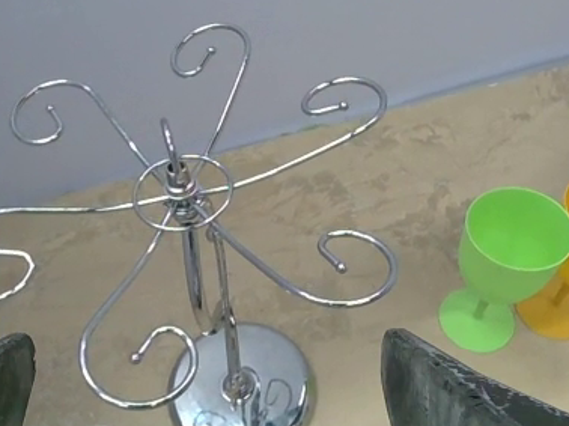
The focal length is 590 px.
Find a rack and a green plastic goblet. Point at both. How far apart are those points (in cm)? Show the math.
Rack: pixel (238, 398), depth ≈ 57.0 cm
Green plastic goblet: pixel (520, 234), depth ≈ 51.8 cm
Difference in the image plane ≈ 29.6 cm
Depth difference = 57.0 - 51.8 = 5.2 cm
Straight-line distance = √(difference in the image plane² + depth difference²) = √(29.6² + 5.2²) = 30.1 cm
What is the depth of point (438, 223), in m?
0.68
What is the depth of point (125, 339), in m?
0.64
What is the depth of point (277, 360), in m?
0.60
